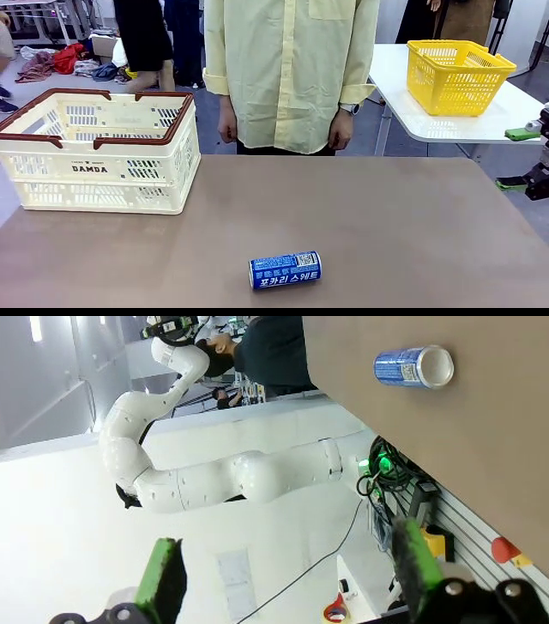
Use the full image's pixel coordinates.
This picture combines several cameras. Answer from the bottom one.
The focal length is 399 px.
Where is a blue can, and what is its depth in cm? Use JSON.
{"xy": [413, 365], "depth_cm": 45.5}
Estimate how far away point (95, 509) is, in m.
1.905
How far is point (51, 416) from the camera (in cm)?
286.5
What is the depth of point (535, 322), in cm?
30.9
